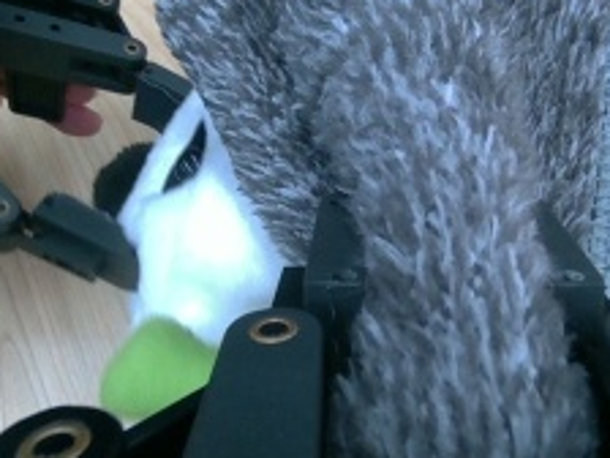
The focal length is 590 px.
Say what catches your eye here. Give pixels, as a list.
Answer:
- grey cloth (445,148)

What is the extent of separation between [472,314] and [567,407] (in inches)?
0.61

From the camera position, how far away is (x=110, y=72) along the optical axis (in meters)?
0.21

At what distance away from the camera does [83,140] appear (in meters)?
0.30

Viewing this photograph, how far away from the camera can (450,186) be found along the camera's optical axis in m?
0.08

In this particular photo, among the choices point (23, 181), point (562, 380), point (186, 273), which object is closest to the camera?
point (562, 380)

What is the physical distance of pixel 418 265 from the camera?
7.9 centimetres

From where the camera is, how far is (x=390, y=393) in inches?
2.88

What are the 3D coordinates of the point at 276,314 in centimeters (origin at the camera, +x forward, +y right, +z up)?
(7.8, -0.3, -1.1)

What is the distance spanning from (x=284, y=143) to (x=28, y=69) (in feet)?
0.44

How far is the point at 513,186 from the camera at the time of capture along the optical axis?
0.08m

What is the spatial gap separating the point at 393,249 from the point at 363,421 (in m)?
0.02

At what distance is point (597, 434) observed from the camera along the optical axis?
6.7 cm

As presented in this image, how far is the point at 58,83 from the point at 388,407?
0.19 meters

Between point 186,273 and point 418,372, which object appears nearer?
point 418,372

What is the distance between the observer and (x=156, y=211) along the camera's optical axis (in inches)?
6.41

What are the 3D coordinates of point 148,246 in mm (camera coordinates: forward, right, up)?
(162, -40, -4)

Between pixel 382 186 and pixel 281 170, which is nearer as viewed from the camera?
pixel 382 186
